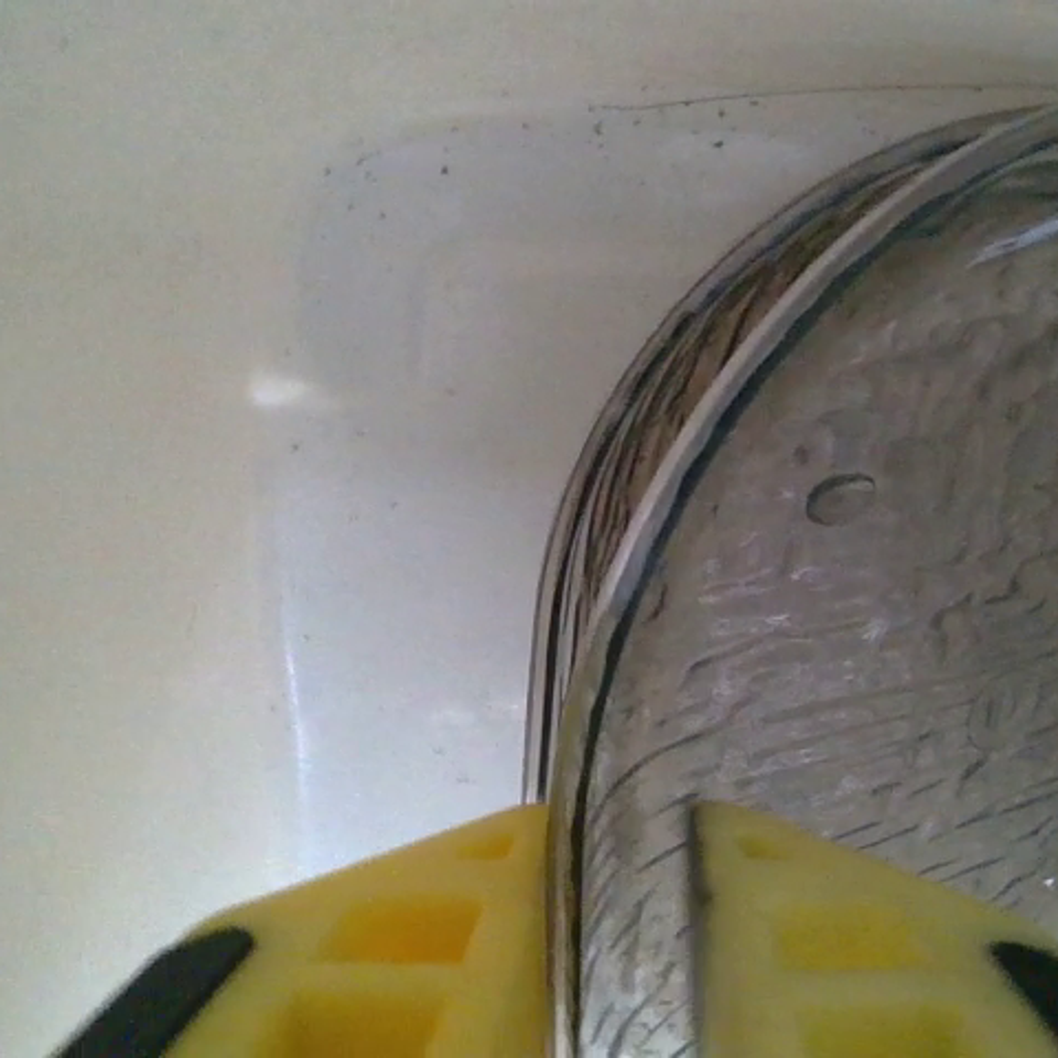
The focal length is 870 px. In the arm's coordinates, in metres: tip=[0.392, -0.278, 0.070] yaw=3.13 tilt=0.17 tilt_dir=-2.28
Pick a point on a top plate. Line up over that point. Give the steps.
Top plate: at (955, 598)
Going straight down, the gripper lands at: (592, 655)
Offset right in the picture ≈ 0.055 m
Offset up in the picture ≈ 0.011 m
Picture right, in the arm's axes = (cos(yaw), sin(yaw)) = (cos(3.13), sin(3.13)) = (-1.000, 0.012)
Picture up, in the arm's axes = (-sin(yaw), cos(yaw)) = (-0.012, -1.000)
Move = offset right * picture right + offset up * picture up = 0.055 * (-1.000, 0.012) + 0.011 * (-0.012, -1.000) = (-0.055, -0.010) m
New position = tip + move = (0.392, -0.278) + (-0.055, -0.010) = (0.337, -0.288) m
Distance to move = sqrt((-0.055)^2 + (-0.010)^2) = 0.056 m
Lined up before moving (within 0.02 m)? 0.056 >= 0.02, so no
